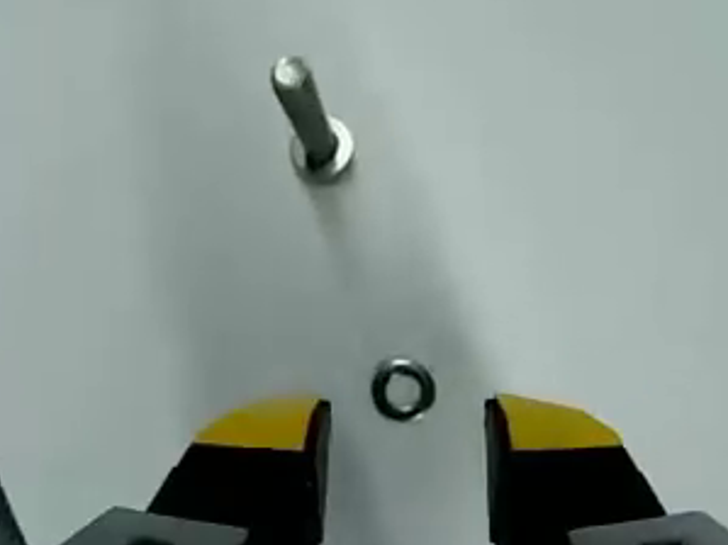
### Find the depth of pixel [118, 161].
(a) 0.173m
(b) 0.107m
a

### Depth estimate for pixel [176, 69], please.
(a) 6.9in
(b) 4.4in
a

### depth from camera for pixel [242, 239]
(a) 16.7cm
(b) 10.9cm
a

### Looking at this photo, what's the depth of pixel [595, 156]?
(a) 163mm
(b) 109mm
a

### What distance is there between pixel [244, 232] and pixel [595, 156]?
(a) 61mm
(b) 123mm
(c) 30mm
b

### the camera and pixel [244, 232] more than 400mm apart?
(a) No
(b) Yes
a

